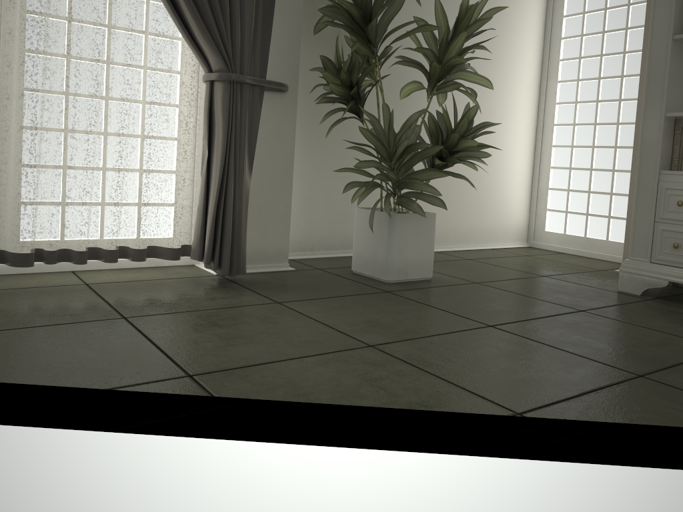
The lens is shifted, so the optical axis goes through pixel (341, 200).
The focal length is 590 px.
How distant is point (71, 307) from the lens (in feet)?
7.06

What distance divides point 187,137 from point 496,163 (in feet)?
8.71

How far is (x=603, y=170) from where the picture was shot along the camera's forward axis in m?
4.34

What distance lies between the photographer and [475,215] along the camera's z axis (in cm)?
445

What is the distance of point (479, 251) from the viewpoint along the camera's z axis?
435 cm

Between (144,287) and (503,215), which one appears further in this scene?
(503,215)

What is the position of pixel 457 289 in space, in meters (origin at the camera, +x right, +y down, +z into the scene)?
(0.58, 0.44, 2.93)

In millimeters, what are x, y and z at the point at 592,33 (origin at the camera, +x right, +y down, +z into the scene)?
(1885, -1252, 4420)

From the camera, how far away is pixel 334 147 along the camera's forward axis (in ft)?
12.0

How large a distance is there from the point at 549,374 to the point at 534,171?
10.7ft

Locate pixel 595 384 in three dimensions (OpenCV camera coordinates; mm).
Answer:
(732, 530, 1694)

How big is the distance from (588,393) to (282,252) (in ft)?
6.05

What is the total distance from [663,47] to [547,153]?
1.76 meters

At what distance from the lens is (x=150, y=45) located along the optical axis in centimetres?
257

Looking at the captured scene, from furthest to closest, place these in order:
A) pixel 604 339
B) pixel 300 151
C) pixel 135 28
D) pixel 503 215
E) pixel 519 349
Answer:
pixel 503 215 > pixel 300 151 > pixel 135 28 > pixel 604 339 > pixel 519 349

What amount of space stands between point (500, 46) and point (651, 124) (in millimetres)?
1649

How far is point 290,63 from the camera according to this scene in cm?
308

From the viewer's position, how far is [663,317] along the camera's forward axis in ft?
8.49

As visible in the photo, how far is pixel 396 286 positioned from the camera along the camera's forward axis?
2.90 metres

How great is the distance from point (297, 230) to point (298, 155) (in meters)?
0.45

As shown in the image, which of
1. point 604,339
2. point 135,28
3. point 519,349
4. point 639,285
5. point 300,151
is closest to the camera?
point 519,349

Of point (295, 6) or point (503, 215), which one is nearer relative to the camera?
point (295, 6)

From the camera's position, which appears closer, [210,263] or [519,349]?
[519,349]
